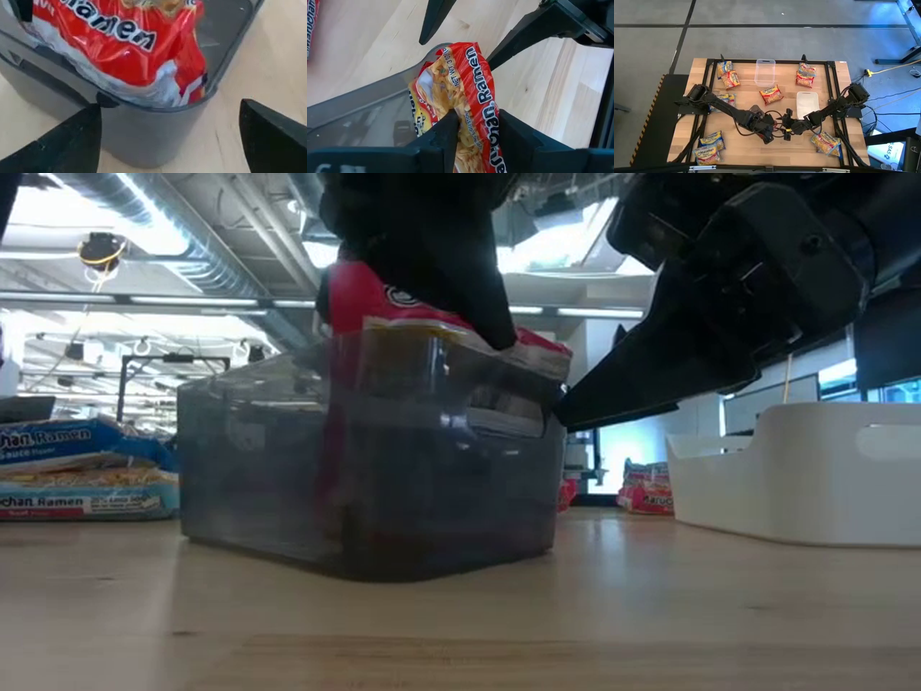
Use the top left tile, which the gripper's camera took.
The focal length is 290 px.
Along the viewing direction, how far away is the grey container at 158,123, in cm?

10.0cm

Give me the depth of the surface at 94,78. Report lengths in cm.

9.2cm

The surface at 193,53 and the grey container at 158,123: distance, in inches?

1.1in

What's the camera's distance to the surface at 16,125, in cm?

17.2cm

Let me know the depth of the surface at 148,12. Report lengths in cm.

8.7cm

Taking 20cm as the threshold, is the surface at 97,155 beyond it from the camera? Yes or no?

no

